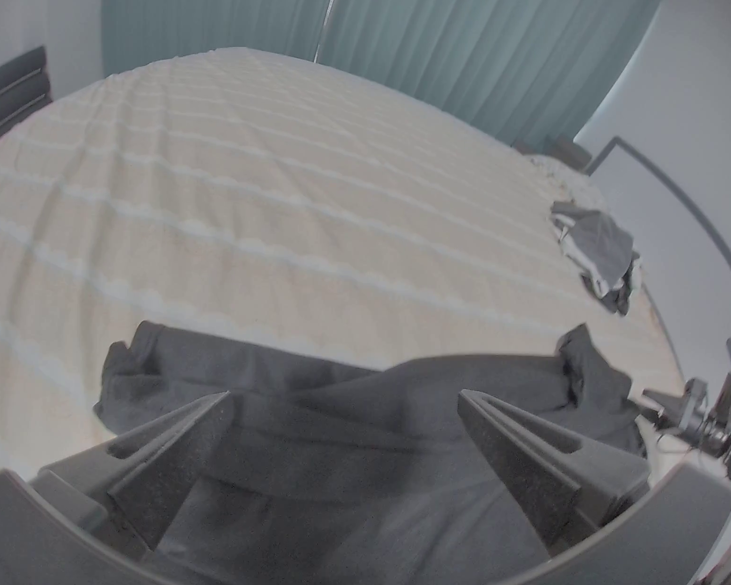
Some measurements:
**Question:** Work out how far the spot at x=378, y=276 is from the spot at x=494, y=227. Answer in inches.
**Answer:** around 10.8 in

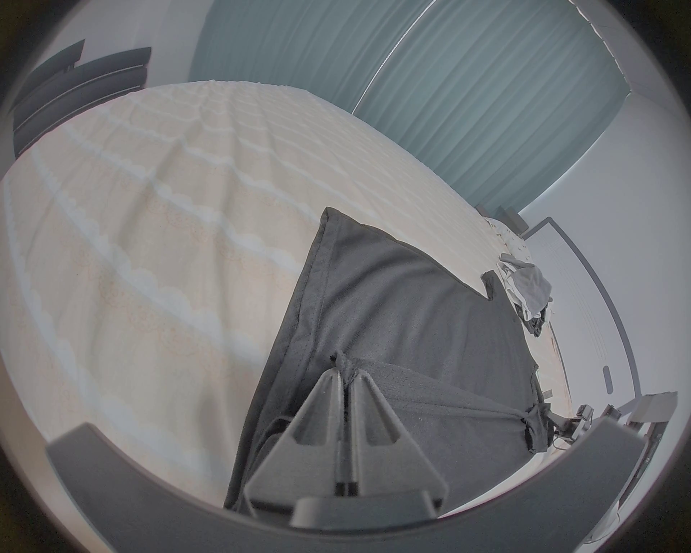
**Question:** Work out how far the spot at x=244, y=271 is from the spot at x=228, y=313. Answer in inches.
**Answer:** around 1.4 in

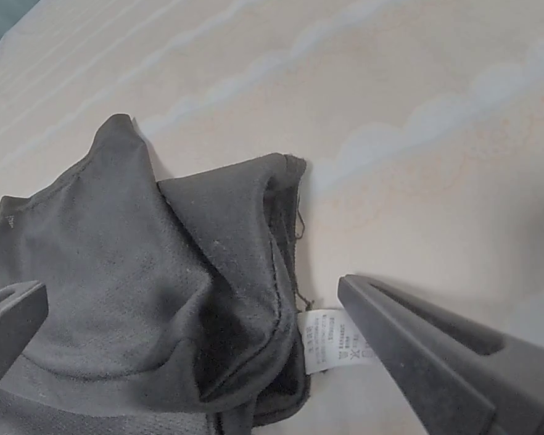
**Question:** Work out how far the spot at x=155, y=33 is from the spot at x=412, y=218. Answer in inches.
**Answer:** around 10.0 in

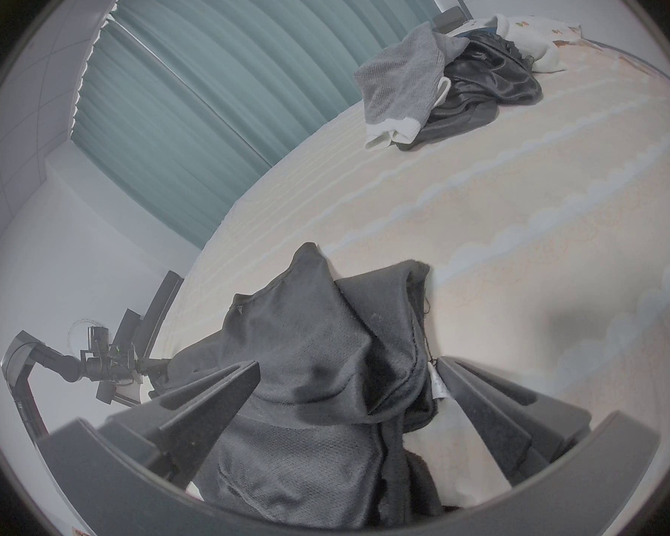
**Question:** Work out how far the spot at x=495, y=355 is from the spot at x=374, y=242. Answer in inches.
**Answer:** around 4.8 in

